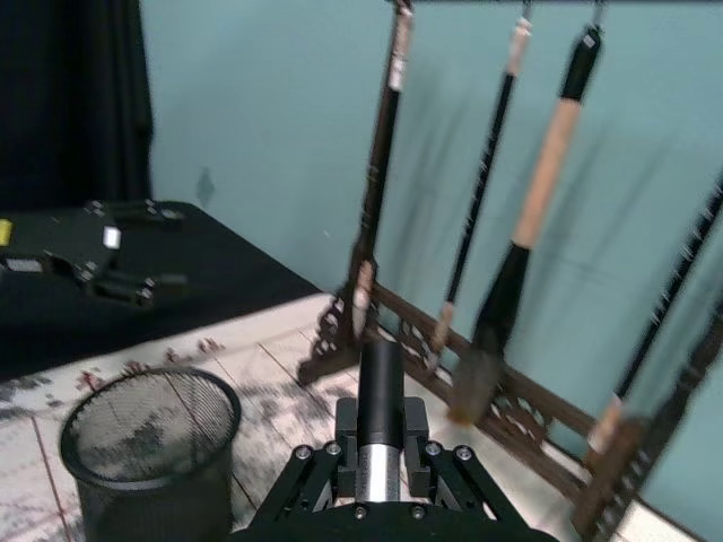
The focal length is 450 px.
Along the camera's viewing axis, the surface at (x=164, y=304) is 485 mm out.
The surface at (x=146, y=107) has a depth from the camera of 895 mm.
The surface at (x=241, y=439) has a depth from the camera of 342 mm.
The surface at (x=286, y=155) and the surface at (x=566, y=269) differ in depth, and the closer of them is the surface at (x=566, y=269).
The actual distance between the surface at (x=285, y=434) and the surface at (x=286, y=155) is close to 372 mm.
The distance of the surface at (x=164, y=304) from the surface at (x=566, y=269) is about 405 mm.
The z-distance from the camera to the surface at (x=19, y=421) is 331 mm.
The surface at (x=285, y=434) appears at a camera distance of 350 mm.
